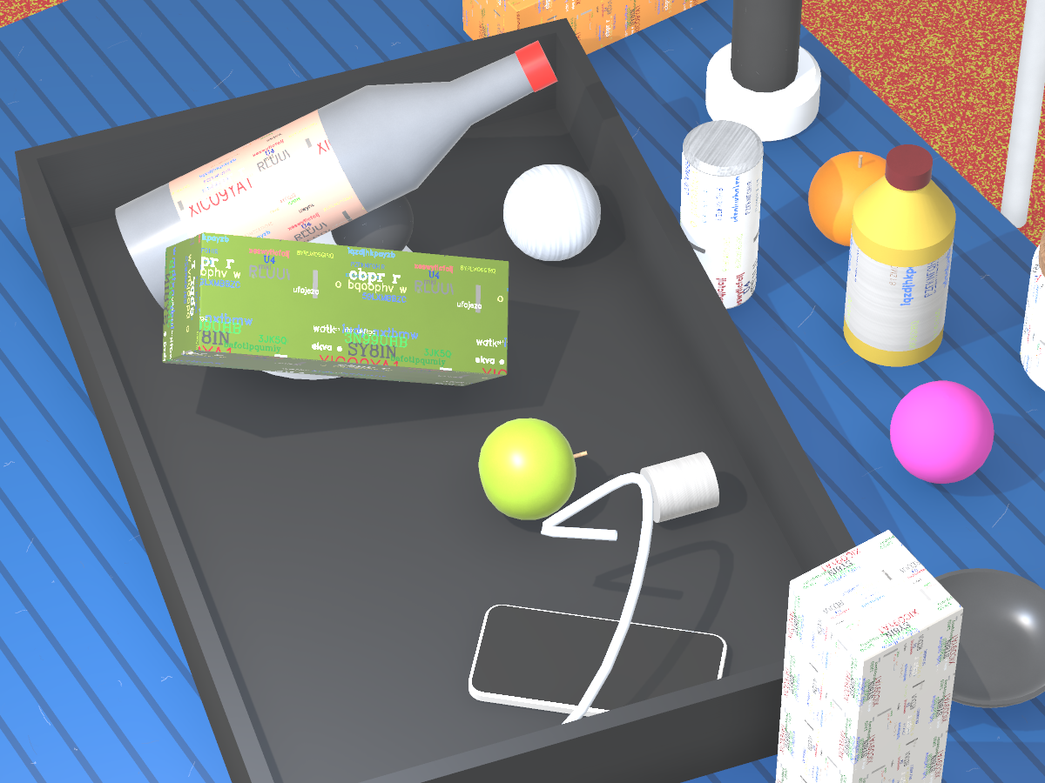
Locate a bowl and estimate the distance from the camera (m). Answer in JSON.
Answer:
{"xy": [998, 638], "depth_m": 2.238}

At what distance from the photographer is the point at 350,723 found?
2.199 meters

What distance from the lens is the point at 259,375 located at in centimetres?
239.8

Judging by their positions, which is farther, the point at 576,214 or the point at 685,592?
the point at 576,214

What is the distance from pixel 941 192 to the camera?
233.7cm

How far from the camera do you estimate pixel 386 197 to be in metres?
2.365

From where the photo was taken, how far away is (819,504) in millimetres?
2221

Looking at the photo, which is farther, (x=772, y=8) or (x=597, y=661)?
(x=772, y=8)

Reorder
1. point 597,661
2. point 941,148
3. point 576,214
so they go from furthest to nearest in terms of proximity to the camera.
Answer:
point 941,148, point 576,214, point 597,661

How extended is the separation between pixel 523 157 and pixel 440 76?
0.085m

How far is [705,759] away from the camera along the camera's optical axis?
2.161 meters

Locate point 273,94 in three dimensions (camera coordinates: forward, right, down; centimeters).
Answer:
(248.0, -17.3, -20.6)

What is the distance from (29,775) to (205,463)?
26.7 centimetres

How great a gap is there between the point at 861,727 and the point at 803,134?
25.56 inches

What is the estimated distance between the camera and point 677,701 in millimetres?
2117

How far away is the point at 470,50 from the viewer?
98.80 inches

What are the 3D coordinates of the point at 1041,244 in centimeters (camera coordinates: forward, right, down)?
(232.8, 33.7, -9.5)

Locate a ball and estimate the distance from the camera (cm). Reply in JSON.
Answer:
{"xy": [941, 431], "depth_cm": 228.3}

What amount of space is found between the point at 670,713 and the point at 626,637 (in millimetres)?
125
